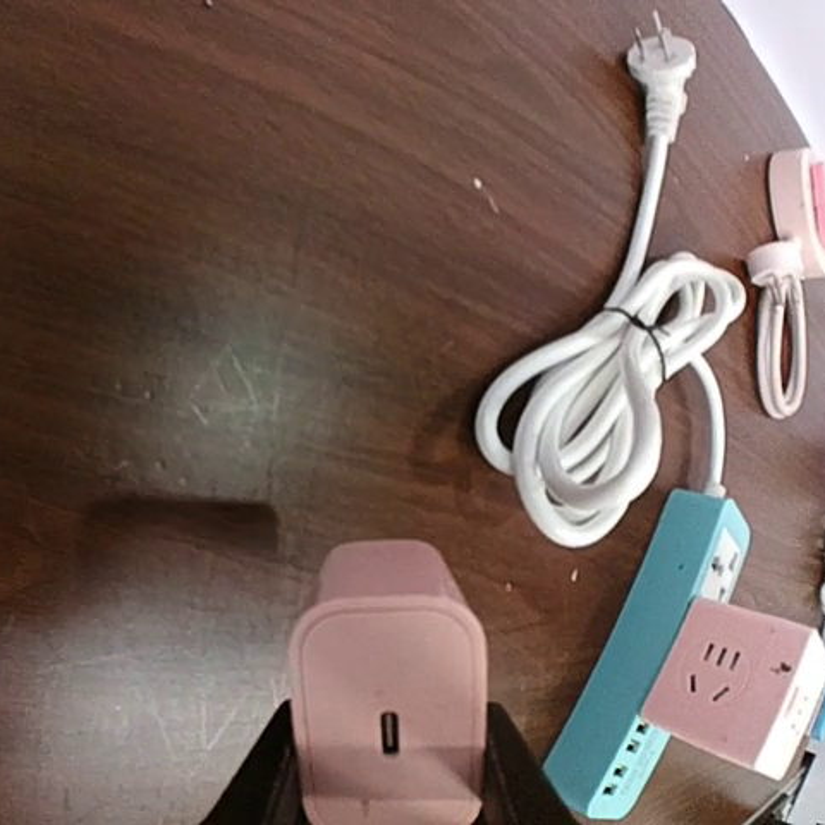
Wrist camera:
### Rotate the picture 90 degrees anticlockwise: which edge, bottom or top, is the white plug seen at 662,61 now closer to?
Top

### Working up from the photo's lower edge, would the white plug seen at 662,61 be met later than the blue power strip seen at 604,757?
Yes

